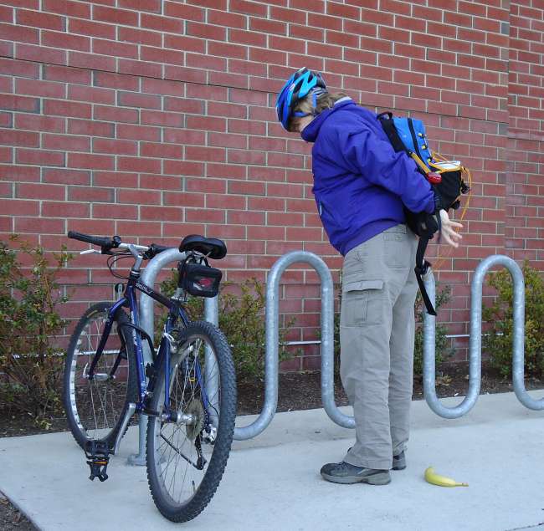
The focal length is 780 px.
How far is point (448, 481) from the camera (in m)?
3.58
